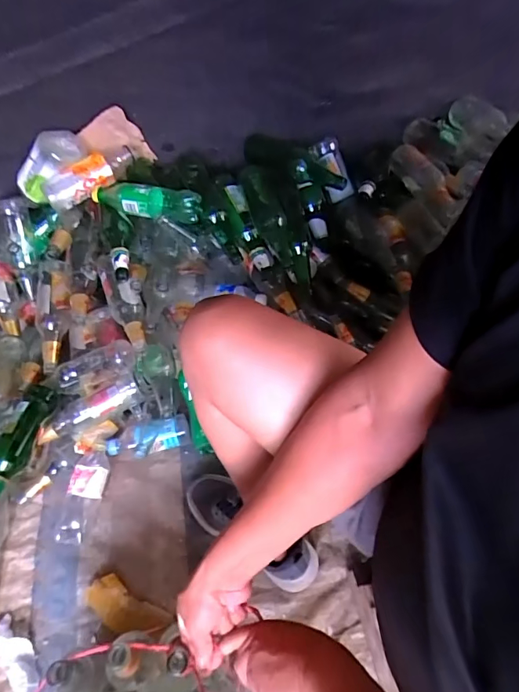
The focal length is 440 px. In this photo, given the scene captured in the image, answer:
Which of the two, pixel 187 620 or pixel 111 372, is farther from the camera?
pixel 111 372

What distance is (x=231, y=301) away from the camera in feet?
1.62

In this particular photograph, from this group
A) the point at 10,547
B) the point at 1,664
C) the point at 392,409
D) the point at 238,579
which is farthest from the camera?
the point at 10,547

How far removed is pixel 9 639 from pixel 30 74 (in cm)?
99.8

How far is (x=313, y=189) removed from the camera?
988 mm

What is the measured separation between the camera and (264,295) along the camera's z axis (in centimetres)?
97.7

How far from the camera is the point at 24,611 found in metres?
0.78

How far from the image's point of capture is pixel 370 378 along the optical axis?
1.230 ft

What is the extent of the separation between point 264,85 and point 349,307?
49.0 centimetres

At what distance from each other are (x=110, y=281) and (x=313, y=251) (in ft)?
1.52

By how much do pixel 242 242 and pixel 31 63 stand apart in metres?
0.50

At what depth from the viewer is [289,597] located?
0.77 meters

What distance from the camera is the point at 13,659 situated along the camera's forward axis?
2.422 ft

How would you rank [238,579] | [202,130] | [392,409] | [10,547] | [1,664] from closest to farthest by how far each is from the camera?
[392,409]
[238,579]
[1,664]
[10,547]
[202,130]

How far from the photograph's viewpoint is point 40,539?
858 millimetres

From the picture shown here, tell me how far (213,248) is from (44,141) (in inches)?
15.23

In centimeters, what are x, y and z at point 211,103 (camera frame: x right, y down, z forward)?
(-10.1, -50.7, 92.4)

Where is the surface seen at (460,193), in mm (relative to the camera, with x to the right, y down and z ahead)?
(433, -329, 954)

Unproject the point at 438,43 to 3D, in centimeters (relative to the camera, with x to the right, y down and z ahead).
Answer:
(37.6, -63.5, 92.9)

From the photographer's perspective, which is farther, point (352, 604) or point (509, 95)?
point (509, 95)

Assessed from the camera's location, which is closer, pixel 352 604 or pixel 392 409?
pixel 392 409

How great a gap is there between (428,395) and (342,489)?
0.14 metres

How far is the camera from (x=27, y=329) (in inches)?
39.67
